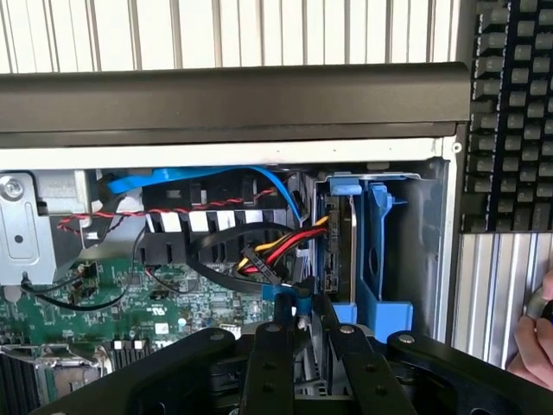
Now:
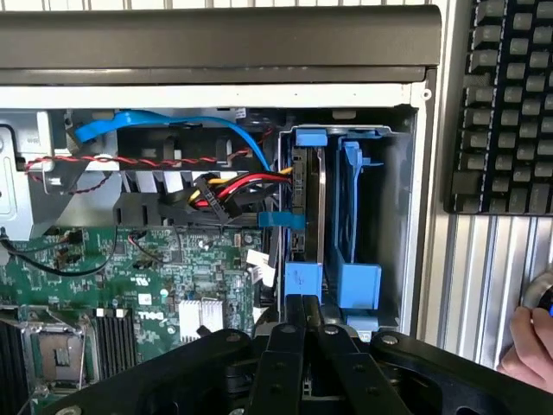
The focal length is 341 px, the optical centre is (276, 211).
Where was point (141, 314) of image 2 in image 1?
[158, 343]
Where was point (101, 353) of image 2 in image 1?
hidden
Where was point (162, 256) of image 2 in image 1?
[178, 285]
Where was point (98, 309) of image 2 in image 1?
[116, 342]
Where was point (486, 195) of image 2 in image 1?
[492, 216]
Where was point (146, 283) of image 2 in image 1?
[163, 312]
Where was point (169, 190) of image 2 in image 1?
[193, 229]
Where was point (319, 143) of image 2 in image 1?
[353, 193]
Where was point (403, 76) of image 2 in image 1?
[436, 131]
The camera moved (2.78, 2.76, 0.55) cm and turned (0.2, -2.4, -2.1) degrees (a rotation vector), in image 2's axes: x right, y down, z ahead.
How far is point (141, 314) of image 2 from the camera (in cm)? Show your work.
Same point in image 1: (158, 343)
Lens distortion: small
Without the rotation = (158, 343) rotated by (-0.2, 2.4, 2.1) degrees = (169, 338)
Disparity in x = 169 − 141 = 28 px
Pixels from centre = 169 − 276 = -107 px
Depth = (focal length × move right − pixels from centre × move ahead) / disparity = (341 × 2.78 − (-107) × 0.55) / 28 = (947.98 − (-58.85)) / 28 = 1006.83 / 28 = 36.0 cm
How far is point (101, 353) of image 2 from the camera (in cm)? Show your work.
Same point in image 1: hidden, so can't triangulate
Depth ≈ 36.4 cm
